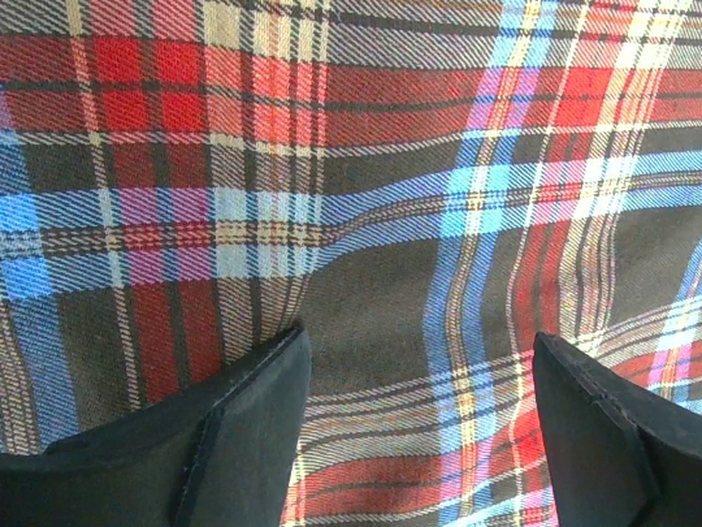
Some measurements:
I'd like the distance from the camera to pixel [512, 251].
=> 16.7 cm
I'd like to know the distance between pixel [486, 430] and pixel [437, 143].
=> 10.2 cm
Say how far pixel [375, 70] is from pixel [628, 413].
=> 8.7 cm
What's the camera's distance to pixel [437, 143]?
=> 14.0 cm
